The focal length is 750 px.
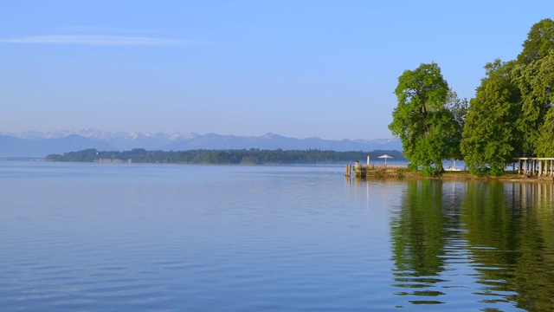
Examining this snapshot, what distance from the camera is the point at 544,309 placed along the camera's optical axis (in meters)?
15.5

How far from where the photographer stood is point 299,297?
17.0 metres

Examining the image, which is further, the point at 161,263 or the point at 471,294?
the point at 161,263

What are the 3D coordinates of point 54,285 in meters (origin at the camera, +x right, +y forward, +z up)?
(-5.40, 18.23, -3.13)

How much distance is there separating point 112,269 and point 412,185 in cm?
5800

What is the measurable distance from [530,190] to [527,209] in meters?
25.9

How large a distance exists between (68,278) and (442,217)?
74.4ft

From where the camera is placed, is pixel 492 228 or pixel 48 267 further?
pixel 492 228

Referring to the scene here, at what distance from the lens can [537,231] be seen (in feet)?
100

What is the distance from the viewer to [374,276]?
19.7 meters

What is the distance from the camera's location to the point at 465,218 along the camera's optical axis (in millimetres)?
36938

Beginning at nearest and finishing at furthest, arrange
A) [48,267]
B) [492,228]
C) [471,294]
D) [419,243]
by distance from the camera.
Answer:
[471,294] < [48,267] < [419,243] < [492,228]

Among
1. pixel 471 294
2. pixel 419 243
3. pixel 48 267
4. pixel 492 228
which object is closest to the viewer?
pixel 471 294

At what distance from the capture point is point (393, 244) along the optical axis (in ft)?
86.6

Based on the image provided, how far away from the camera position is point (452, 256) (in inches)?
926

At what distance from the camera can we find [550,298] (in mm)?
16656

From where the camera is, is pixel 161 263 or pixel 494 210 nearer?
pixel 161 263

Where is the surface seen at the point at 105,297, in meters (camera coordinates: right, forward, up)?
(-3.84, 16.81, -3.16)

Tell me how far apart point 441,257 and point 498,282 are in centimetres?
432

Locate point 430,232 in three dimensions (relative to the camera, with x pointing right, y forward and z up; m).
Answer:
(6.17, 30.25, -3.08)

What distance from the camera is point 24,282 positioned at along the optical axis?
60.9 feet

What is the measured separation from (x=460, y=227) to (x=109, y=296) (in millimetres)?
19416

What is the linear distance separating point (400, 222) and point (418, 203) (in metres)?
14.0
